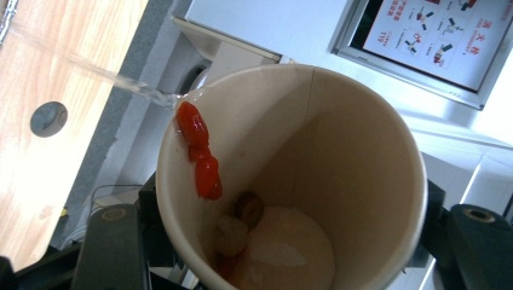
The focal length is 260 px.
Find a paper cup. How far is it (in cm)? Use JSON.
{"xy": [290, 181], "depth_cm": 14.7}
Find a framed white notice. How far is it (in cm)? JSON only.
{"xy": [444, 36], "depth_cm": 129.7}
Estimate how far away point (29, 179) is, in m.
0.35
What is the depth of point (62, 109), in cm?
35.0
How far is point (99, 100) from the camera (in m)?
0.41
